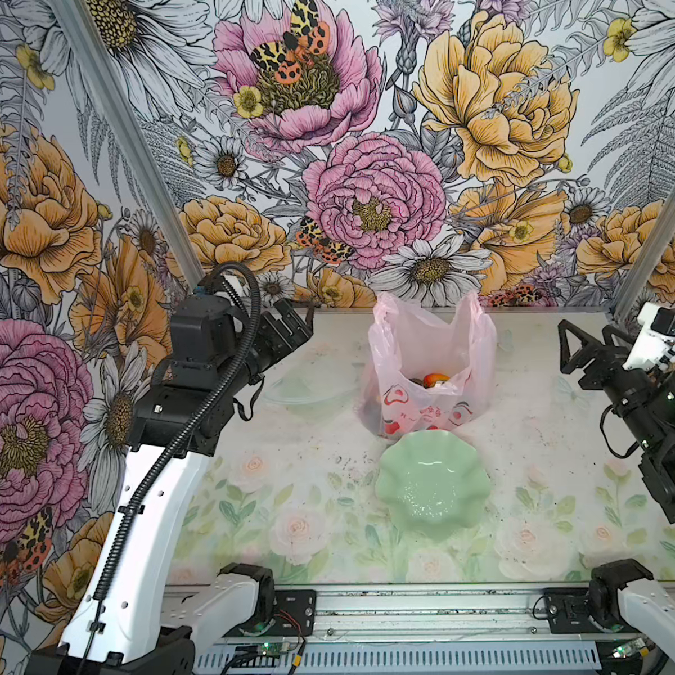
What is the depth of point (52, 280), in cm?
70.0
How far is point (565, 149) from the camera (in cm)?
93.8
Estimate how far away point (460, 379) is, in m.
0.810
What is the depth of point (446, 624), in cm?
74.6
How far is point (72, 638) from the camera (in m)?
0.363
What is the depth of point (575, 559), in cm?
81.9
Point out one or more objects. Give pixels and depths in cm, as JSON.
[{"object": "white vented cable duct", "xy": [207, 656], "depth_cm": 71.4}]
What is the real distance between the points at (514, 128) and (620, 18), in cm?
24.2
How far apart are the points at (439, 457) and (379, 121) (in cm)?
72.1
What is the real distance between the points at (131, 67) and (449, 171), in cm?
65.7
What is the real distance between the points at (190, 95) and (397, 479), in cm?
88.2
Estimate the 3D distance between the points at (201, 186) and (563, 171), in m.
0.839
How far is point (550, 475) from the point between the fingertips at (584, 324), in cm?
41.5
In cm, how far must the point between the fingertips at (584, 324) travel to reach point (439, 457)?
43.1
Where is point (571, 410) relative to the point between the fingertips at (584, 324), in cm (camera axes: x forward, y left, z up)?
37.5, -13.1, -18.6
